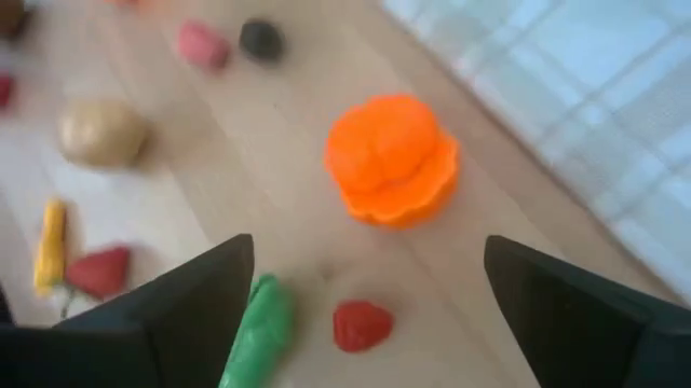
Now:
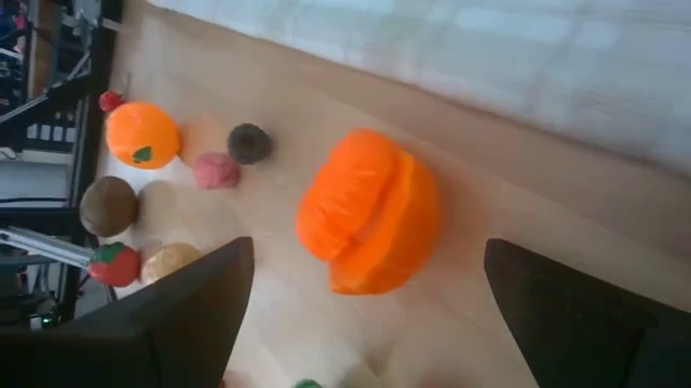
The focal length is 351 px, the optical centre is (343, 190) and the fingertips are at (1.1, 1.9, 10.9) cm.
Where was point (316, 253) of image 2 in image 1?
[340, 179]
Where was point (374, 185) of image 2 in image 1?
[420, 150]
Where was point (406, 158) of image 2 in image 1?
[451, 141]
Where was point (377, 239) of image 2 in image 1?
[408, 192]
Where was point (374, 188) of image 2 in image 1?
[420, 152]
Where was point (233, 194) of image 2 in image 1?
[209, 76]
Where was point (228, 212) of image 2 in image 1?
[193, 91]
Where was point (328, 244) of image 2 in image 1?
[369, 178]
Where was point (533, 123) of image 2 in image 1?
[537, 155]
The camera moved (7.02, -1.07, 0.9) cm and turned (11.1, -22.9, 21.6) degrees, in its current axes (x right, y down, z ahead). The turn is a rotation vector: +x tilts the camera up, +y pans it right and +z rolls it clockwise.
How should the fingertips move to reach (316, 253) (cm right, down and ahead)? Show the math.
Match in image 1: (340, 179)
Lens distortion: small
Without the rotation = (340, 179) rotated by (-11.1, 22.9, -21.6) degrees = (495, 222)
Shift in x = 495 - 316 = 179 px
Pixels from centre = 495 - 343 = 152 px
Depth = (focal length * move right - pixels from centre * move ahead) / shift = (351 * 7.02 - 152 * 0.9) / 179 = (2464.02 - 136.8) / 179 = 2327.22 / 179 = 13.0 cm
Right of the camera = (x - centre x) * depth / focal length = (316 - 343) * 13.0 / 351 = -1.0 cm
Down from the camera = (y - centre y) * depth / focal length = (253 - 190) * 13.0 / 351 = 2.3 cm
Offset = (right, down, depth) - fingertips = (-1.0, 2.3, 13.0) - (1.1, 1.9, 10.9) = (-2.1, 0.4, 2.1) cm
Would closing now pinch that exact spot? no
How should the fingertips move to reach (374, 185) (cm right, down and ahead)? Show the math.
Match in image 1: (420, 150)
Lens distortion: small
Without the rotation = (420, 150) rotated by (-11.1, 22.9, -21.6) degrees = (574, 157)
Shift in x = 574 - 374 = 200 px
Pixels from centre = 574 - 343 = 231 px
Depth = (focal length * move right - pixels from centre * move ahead) / shift = (351 * 7.02 - 231 * 0.9) / 200 = (2464.02 - 207.9) / 200 = 2256.12 / 200 = 11.3 cm
Right of the camera = (x - centre x) * depth / focal length = (374 - 343) * 11.3 / 351 = 1.0 cm
Down from the camera = (y - centre y) * depth / focal length = (185 - 190) * 11.3 / 351 = -0.2 cm
Offset = (right, down, depth) - fingertips = (1.0, -0.2, 11.3) - (1.1, 1.9, 10.9) = (-0.1, -2.1, 0.4) cm
Would closing now pinch that exact spot? maybe
